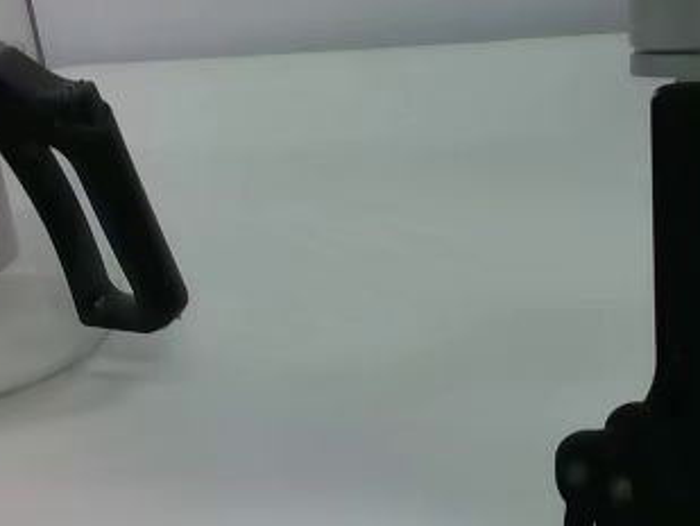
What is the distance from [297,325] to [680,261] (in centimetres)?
29.7

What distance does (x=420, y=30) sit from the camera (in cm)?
85.6

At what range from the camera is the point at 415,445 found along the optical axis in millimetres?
440

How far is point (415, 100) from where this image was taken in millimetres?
757

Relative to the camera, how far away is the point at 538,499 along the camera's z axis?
406mm

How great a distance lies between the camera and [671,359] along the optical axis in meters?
0.248

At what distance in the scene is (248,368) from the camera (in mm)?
499

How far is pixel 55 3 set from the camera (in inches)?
34.60

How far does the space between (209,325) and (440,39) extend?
378 millimetres

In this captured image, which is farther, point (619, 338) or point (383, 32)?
point (383, 32)

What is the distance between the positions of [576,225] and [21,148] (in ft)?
0.773

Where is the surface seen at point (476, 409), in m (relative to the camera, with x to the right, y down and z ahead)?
(0.042, 0.048, 0.455)

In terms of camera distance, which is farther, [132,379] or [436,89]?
[436,89]

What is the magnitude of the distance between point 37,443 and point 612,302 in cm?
21.4

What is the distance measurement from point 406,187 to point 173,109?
20.2cm

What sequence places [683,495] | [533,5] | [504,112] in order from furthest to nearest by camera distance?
[533,5] > [504,112] > [683,495]

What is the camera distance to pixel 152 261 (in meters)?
0.476

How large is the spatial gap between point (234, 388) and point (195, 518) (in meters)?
0.077

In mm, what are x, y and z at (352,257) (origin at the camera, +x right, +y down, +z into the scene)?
(1, -2, 578)

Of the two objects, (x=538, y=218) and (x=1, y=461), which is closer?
(x=1, y=461)

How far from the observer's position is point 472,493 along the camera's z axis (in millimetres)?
412

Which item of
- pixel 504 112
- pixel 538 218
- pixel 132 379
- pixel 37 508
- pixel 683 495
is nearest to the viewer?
pixel 683 495

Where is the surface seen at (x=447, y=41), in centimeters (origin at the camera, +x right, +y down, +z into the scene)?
(6.0, -13.7, 85.9)
